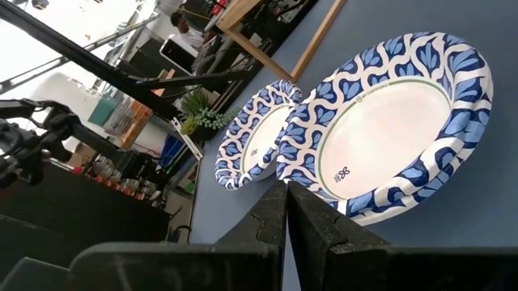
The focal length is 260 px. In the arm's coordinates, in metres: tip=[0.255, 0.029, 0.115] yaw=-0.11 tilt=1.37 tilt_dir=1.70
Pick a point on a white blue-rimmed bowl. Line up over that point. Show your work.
White blue-rimmed bowl: at (247, 152)
Where the gripper would land: (442, 285)
Offset right in the picture ≈ -0.171 m
Offset up in the picture ≈ 0.262 m
Picture right, in the arm's axes = (cos(yaw), sin(yaw)) = (cos(-0.11), sin(-0.11)) = (0.994, -0.110)
Picture up, in the arm's axes = (-sin(yaw), cos(yaw)) = (0.110, 0.994)
Move = offset right × picture right + offset up × picture up = -0.171 × (0.994, -0.110) + 0.262 × (0.110, 0.994) = (-0.141, 0.279) m
Goal = tip + move = (0.255, 0.029) + (-0.141, 0.279) = (0.114, 0.308) m
Distance to move = √((-0.141)² + 0.279²) = 0.313 m
Lined up to begin with (within 0.02 m)? 0.313 ≥ 0.02, so no
